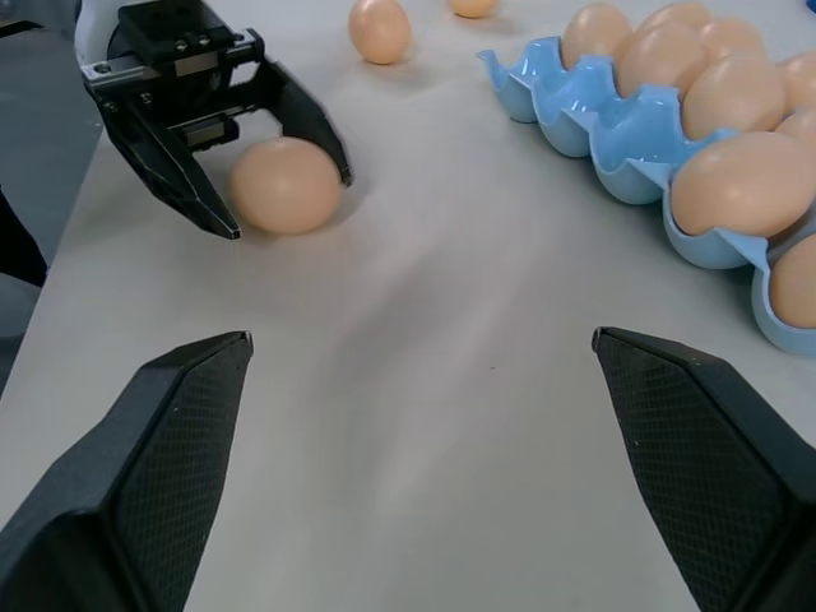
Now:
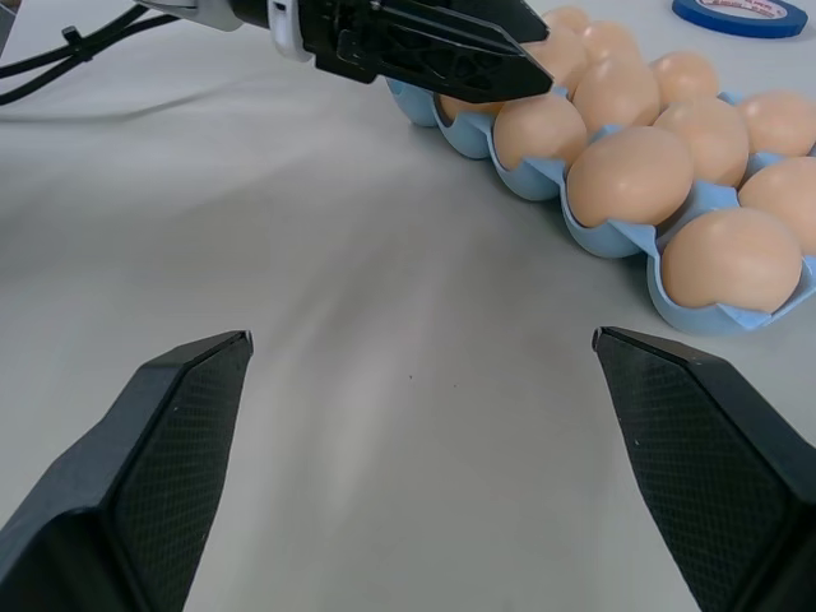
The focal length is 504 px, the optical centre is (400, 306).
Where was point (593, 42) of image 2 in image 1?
[713, 40]
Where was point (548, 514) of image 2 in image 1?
[624, 521]
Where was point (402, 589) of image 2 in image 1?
[469, 571]
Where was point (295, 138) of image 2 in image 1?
[393, 129]
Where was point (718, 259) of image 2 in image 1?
out of view
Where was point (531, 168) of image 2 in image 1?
[633, 170]
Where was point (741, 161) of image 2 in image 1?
out of view
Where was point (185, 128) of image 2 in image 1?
hidden
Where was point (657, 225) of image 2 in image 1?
[770, 237]
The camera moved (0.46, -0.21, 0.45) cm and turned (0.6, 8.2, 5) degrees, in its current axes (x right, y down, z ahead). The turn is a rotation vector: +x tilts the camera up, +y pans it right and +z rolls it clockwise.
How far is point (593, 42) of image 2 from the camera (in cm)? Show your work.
Same point in image 1: (713, 40)
Lens distortion: small
With the camera's turn undone = (713, 40) rotated by (-0.6, -8.2, -5) degrees = (598, 44)
Parallax in x = 598 - 593 = 5 px, too small to triangulate
Estimated depth ~ 25.0 cm
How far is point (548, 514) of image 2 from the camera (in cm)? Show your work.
Same point in image 1: (624, 521)
Lens distortion: small
With the camera's turn undone = (624, 521) rotated by (-0.6, -8.2, -5) degrees = (560, 499)
Parallax in y = 499 - 514 = -15 px
Pixels from centre = 499 - 306 = 193 px
Depth = (focal length * move down - pixels from centre * move ahead) / parallax = (504 * (-0.21) - 193 * 0.45) / (-15) = (-105.84 - 86.85) / (-15) = -192.69 / (-15) = 12.8 cm
